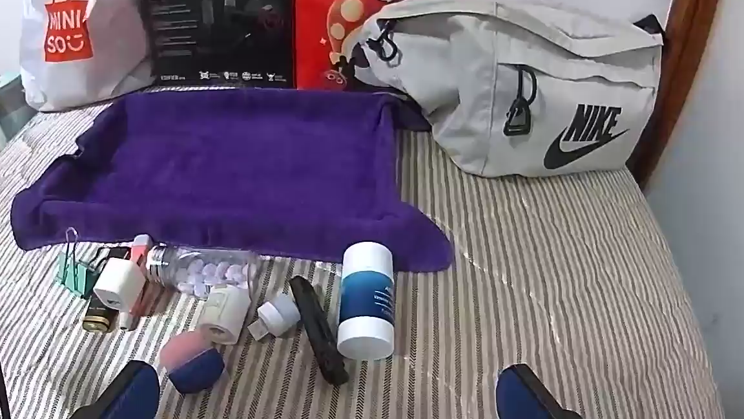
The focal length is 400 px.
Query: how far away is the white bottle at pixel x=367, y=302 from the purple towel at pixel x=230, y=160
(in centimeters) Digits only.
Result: 22.6
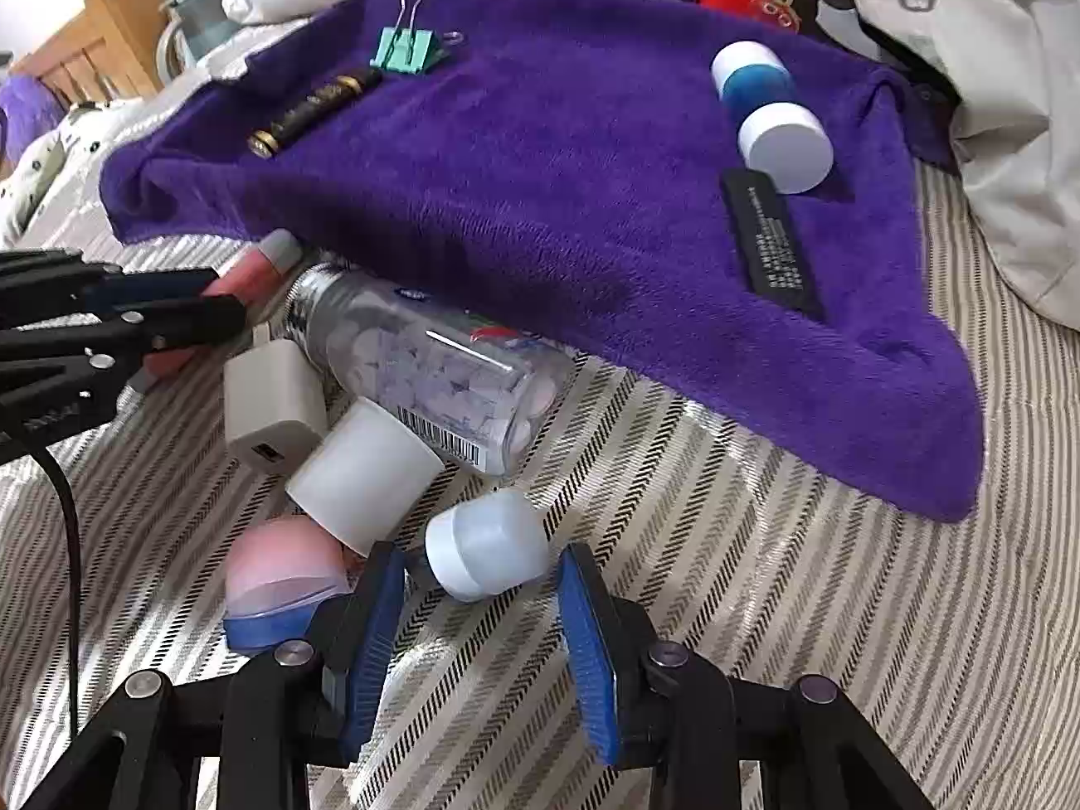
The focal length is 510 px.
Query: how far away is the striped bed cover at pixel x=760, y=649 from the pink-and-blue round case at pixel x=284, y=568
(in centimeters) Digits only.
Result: 12.3
